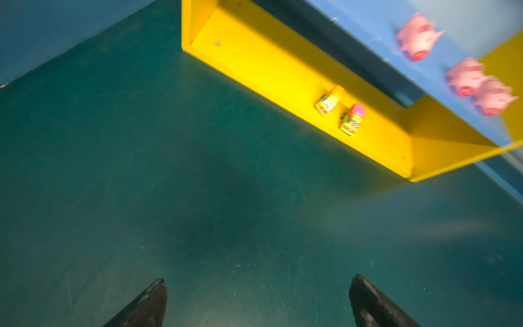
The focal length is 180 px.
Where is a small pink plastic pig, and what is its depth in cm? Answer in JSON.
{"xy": [416, 36], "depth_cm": 21.0}
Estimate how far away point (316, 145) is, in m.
0.316
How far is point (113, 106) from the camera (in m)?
0.216
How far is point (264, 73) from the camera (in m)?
0.310
